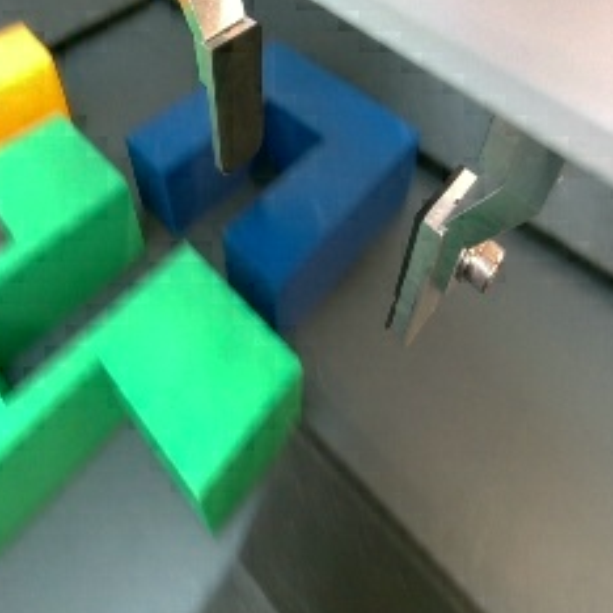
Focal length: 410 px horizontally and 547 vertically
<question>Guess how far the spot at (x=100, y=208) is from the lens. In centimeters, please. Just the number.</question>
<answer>16.7</answer>
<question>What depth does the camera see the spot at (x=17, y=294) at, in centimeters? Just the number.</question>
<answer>15.3</answer>
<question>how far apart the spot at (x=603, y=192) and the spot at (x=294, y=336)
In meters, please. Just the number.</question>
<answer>0.150</answer>
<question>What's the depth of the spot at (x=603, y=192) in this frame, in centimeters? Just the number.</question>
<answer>19.3</answer>
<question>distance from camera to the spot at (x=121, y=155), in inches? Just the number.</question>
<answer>9.0</answer>
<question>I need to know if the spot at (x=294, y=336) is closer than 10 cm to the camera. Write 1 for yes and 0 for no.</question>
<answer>0</answer>
